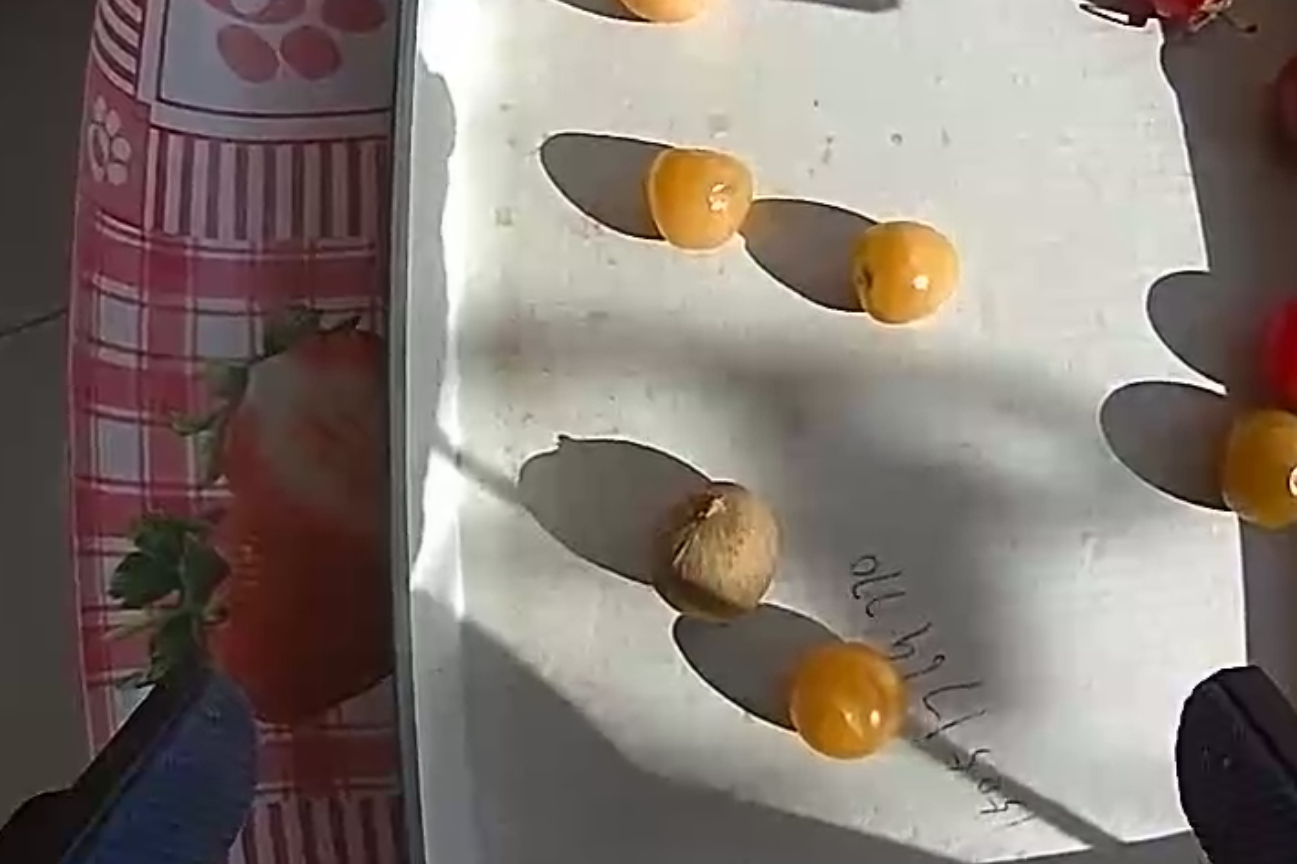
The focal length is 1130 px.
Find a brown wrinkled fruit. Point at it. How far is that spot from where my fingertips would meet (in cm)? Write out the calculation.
Where the fingertips would meet: pixel (714, 644), depth ≈ 13.1 cm
Brown wrinkled fruit: pixel (720, 541), depth ≈ 20.3 cm
Forward = object depth − fingertip depth = 20.3 − 13.1 = 7.2 cm
Right of the fingertips ≈ 0.1 cm
Down from the fingertips ≈ 0.0 cm
Total distance = √(forward² + right² + down²) = √(7.2² + 0.1² + 0.0²) = 7.2 cm
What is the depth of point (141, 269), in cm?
22.0
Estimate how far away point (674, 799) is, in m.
0.217
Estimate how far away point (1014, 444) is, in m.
0.222
